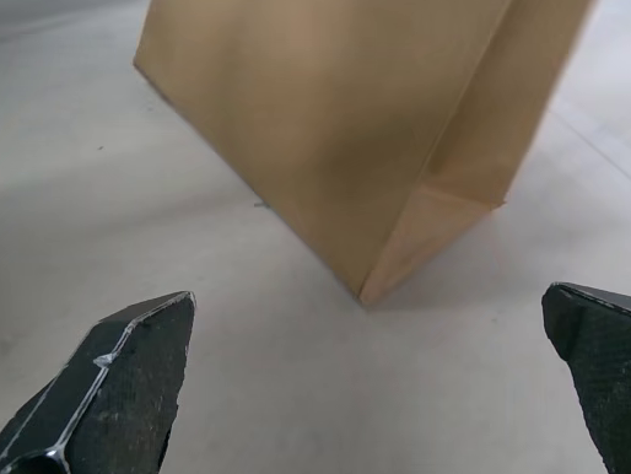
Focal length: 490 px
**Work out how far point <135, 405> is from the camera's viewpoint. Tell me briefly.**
Relative to the camera, point <135, 405> sits at a depth of 7 centimeters.

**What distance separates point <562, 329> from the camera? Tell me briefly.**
The range from the camera to point <562, 329> is 10 centimeters.

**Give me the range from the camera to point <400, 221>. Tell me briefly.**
From the lens, point <400, 221> is about 19 centimeters away.

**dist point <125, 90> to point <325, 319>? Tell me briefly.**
Straight-line distance, point <125, 90> to point <325, 319>: 19 centimeters.

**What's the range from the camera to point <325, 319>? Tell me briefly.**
The distance between the lens and point <325, 319> is 21 centimeters.

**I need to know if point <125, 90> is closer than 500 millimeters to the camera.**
Yes.

